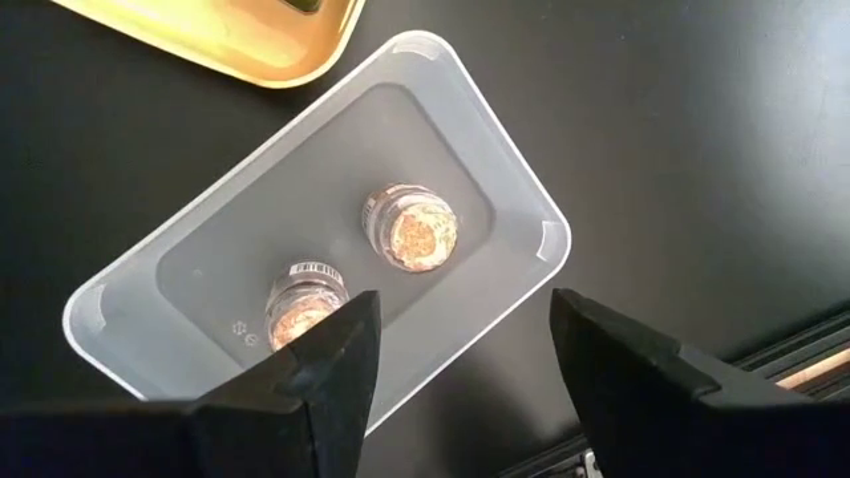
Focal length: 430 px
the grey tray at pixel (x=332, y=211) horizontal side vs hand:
left
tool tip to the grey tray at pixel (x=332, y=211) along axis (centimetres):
13.8
